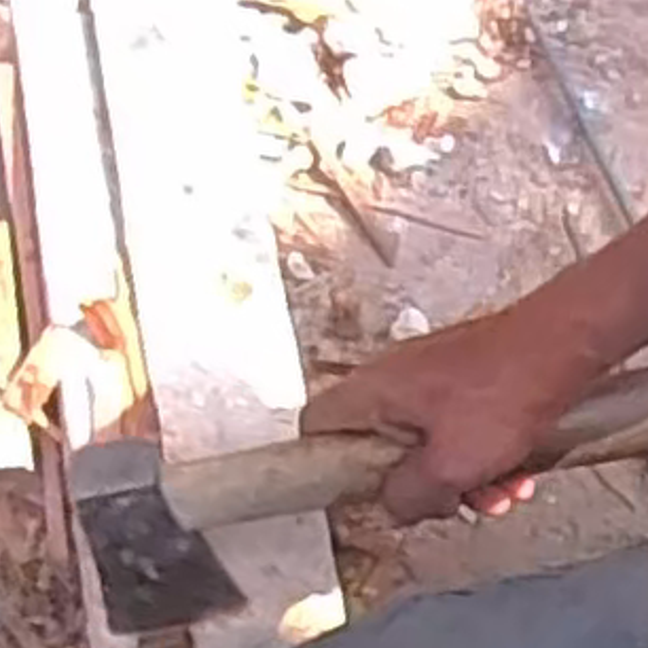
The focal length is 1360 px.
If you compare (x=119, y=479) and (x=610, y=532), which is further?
(x=610, y=532)

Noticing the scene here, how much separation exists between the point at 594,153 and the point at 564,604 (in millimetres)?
411

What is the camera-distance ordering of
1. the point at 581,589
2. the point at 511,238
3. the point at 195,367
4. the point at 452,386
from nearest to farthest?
the point at 581,589
the point at 452,386
the point at 195,367
the point at 511,238

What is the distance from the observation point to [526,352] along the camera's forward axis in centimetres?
52.4

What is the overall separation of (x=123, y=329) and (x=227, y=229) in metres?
0.080

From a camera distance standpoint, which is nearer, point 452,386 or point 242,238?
point 452,386

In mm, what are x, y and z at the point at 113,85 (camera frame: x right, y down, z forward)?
(-112, -127, 743)

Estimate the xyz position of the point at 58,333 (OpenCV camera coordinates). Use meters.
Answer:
(-0.132, 0.005, 0.687)

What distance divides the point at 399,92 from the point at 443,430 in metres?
0.351

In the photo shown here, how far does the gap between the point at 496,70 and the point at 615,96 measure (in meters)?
0.074

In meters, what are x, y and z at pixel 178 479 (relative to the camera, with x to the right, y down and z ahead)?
(-0.062, 0.067, 0.582)

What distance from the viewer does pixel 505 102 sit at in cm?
83.0

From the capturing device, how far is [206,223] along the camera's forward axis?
714mm

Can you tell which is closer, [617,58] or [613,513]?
[613,513]

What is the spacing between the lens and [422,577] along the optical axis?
2.398 feet

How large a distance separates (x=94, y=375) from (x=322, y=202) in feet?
0.632

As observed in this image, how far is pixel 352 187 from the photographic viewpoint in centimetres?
80.6

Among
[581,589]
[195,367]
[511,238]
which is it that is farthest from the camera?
[511,238]

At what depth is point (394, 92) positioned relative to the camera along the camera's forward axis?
0.835m

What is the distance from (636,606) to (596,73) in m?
0.459

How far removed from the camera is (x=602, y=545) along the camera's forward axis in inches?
29.25

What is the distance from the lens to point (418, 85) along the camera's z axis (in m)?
0.836

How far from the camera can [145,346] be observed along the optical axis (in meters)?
0.687
